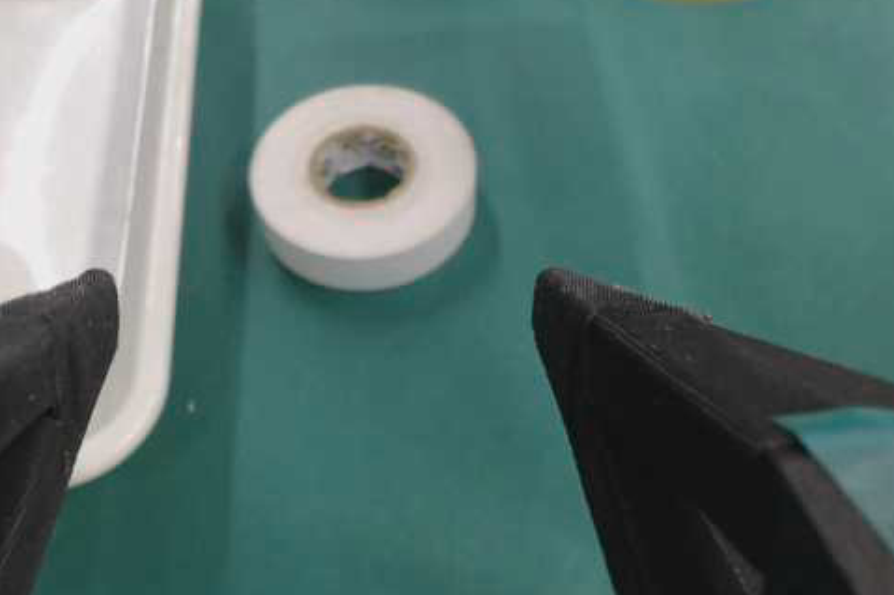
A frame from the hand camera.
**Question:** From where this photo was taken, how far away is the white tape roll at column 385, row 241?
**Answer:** Approx. 0.378 metres

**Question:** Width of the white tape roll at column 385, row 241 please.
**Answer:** Approx. 0.074 metres

